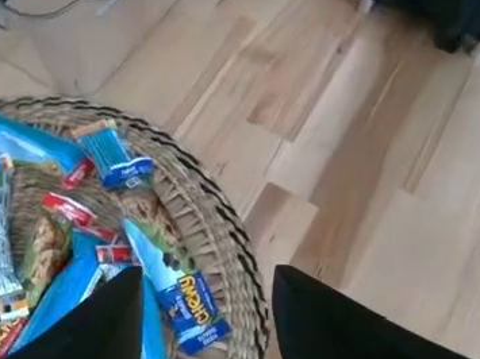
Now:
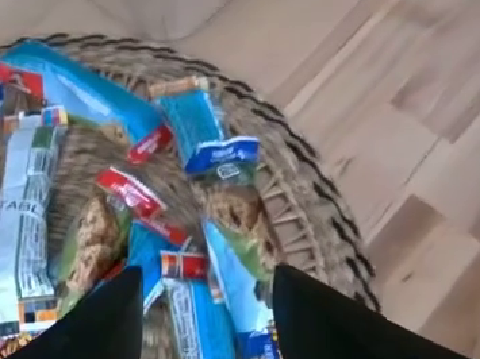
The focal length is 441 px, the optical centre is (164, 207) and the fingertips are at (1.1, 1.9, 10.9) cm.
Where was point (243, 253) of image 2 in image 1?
[152, 236]
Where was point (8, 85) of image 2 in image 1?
out of view
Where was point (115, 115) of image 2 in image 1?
[49, 155]
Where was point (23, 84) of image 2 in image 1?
out of view
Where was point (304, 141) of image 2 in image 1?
[190, 154]
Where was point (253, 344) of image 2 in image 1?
[169, 297]
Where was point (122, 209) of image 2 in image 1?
[64, 222]
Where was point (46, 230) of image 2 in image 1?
[10, 246]
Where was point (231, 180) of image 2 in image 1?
[137, 188]
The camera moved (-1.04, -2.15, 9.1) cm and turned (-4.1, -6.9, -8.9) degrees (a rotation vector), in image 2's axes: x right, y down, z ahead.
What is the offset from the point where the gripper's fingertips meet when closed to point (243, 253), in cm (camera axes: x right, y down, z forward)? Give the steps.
In image 1: (152, 236)
Lens distortion: small
Corrected for the turn = (152, 236) rotated by (4.1, 6.9, 8.9) degrees = (203, 206)
Shift in y = 206 - 253 = -47 px
Pixels from centre = 206 - 207 = -1 px
Depth = (focal length * move down - pixels from centre * move ahead) / shift = (441 * (-2.15) - (-1) * 9.1) / (-47) = (-948.15 - (-9.1)) / (-47) = -939.05 / (-47) = 20.0 cm
Right of the camera = (x - centre x) * depth / focal length = (243 - 164) * 20.0 / 441 = 3.6 cm
Down from the camera = (y - centre y) * depth / focal length = (253 - 207) * 20.0 / 441 = 2.1 cm
From the fingertips = (right, down, depth) - fingertips = (3.6, 2.1, 20.0) - (1.1, 1.9, 10.9) = (2.5, 0.2, 9.1) cm
Would the fingertips close on that exact spot? no
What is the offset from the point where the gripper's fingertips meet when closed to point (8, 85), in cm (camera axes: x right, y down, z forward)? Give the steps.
In image 1: out of view, so can't triangulate
Depth by eye ~ 28.0 cm
Right of the camera = (x - centre x) * depth / focal length = (8 - 164) * 28.0 / 441 = -9.9 cm
Down from the camera = (y - centre y) * depth / focal length = (85 - 207) * 28.0 / 441 = -7.7 cm
From the fingertips = (right, down, depth) - fingertips = (-9.9, -7.7, 28.0) - (1.1, 1.9, 10.9) = (-11.0, -9.6, 17.1) cm
Would the fingertips close on that exact spot? no
